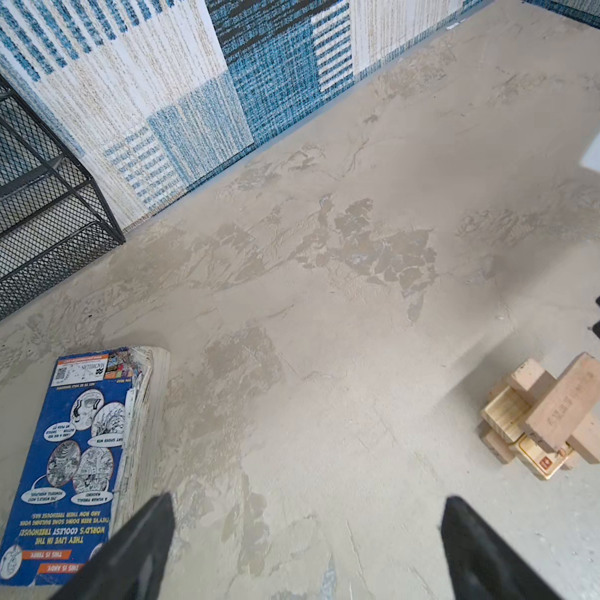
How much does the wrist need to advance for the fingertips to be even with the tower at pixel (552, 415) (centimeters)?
11.5 centimeters
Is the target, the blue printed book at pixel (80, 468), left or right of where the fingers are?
left
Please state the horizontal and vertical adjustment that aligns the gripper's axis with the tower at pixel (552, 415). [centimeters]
right by 18.0 centimeters / down by 9.7 centimeters
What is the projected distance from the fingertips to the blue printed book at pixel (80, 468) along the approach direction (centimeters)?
15.8 centimeters
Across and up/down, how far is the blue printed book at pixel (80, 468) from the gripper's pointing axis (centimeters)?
left by 21.4 centimeters / down by 20.1 centimeters
